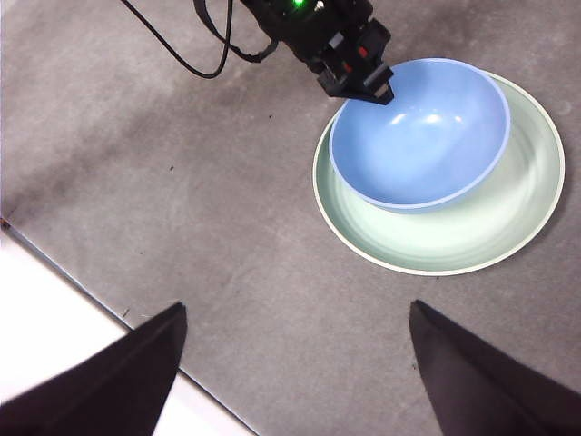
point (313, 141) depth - 41 cm
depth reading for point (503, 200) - 34 cm
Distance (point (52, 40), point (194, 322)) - 50 cm
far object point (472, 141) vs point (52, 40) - point (52, 40)
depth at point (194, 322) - 37 cm
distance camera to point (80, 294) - 42 cm
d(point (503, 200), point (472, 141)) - 6 cm
